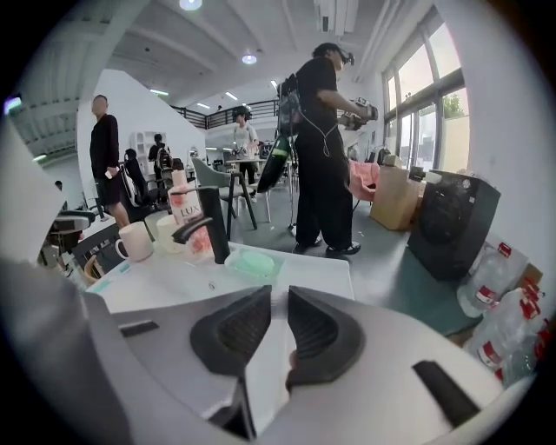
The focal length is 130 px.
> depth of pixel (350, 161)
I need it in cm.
approx. 220.0 cm
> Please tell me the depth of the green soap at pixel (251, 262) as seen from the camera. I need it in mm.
approx. 275 mm
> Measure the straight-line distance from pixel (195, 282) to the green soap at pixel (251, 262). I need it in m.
approx. 0.137 m
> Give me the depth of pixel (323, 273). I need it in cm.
approx. 27.8 cm
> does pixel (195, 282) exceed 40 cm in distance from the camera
no
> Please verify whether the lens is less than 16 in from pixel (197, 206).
yes
